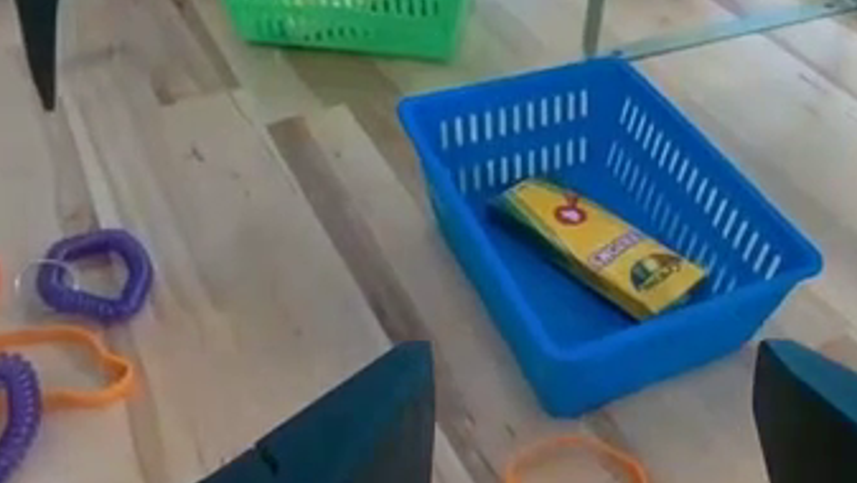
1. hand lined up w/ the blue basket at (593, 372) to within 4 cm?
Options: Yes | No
No
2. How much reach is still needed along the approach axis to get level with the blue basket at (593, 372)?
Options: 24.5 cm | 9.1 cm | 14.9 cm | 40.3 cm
14.9 cm
